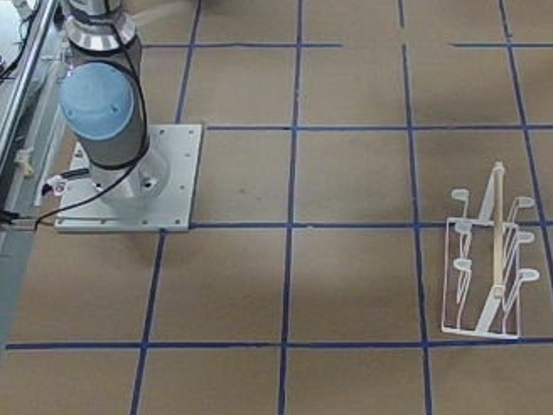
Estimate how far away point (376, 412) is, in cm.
100.4
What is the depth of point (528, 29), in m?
1.445
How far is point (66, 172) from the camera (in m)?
1.223
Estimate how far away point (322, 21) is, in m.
1.454
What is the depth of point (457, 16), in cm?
146.4
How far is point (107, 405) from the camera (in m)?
1.011
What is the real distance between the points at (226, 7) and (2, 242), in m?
1.214
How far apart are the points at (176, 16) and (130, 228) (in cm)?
58.9
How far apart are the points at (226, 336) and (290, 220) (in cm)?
25.8
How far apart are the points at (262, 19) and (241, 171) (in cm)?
43.7
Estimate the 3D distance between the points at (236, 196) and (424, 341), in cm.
46.3
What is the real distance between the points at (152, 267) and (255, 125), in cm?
37.4
